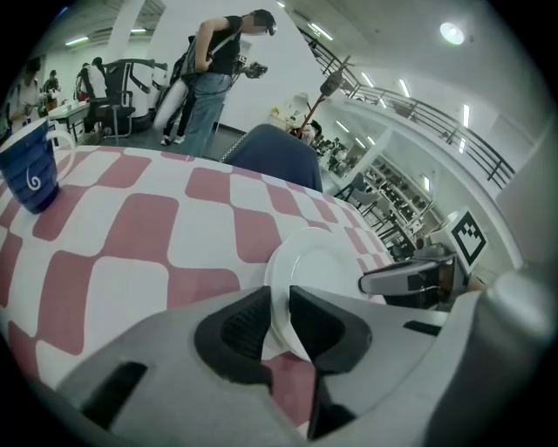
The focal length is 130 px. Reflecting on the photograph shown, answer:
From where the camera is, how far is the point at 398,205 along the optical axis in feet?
9.425

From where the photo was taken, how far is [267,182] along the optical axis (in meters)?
0.272

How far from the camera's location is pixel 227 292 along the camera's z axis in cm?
10.9

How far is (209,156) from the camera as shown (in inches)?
60.79

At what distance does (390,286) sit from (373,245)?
27.6 cm

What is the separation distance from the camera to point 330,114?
12.409 ft

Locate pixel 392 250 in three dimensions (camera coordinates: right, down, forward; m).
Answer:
(1.792, 0.420, 1.690)

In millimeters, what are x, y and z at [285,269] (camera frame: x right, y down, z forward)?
(6, 43, 121)

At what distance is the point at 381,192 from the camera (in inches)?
125.76

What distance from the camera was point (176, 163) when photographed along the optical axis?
0.176 meters

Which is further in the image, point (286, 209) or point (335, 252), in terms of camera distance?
point (286, 209)

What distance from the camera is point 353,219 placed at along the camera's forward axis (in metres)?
0.397

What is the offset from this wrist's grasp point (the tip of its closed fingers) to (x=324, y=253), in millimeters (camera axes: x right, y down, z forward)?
(46, -18, 40)

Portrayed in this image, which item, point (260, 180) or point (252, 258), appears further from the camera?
point (260, 180)

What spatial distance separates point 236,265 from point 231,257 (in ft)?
0.036

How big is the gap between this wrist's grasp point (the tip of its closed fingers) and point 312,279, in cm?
3.8

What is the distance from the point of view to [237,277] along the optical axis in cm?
12.3

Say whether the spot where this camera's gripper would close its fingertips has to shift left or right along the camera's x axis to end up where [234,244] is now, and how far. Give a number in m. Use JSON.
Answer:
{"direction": "left", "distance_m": 0.059}

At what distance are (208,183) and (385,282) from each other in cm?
28.2

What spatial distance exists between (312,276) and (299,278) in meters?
0.017

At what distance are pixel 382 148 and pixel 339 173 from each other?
1607 mm

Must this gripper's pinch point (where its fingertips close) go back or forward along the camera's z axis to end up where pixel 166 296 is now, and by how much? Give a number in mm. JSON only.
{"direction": "back", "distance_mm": 30}

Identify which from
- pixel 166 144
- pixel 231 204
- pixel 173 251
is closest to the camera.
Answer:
pixel 173 251

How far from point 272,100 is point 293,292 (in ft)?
11.418

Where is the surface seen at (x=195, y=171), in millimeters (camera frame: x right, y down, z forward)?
(-137, -86, 188)

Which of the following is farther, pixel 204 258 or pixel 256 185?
pixel 256 185

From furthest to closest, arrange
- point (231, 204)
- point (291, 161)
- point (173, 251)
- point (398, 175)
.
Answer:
point (398, 175), point (291, 161), point (231, 204), point (173, 251)
